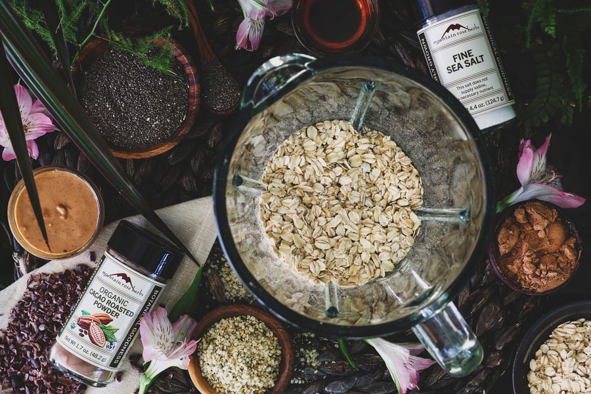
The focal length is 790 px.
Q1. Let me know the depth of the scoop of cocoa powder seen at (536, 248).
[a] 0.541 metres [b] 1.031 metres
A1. [a] 0.541 metres

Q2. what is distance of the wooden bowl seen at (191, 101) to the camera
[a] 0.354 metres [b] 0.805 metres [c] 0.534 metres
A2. [c] 0.534 metres

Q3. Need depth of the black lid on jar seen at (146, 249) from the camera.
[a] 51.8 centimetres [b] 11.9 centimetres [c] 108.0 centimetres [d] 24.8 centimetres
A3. [a] 51.8 centimetres

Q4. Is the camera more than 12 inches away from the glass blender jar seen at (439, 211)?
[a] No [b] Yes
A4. [b] Yes

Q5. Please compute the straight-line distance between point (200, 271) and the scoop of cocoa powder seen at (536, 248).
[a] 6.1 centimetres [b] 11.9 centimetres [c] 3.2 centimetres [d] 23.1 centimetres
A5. [d] 23.1 centimetres

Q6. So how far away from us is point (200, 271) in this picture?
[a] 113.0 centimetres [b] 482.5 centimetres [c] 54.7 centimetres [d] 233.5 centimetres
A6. [c] 54.7 centimetres

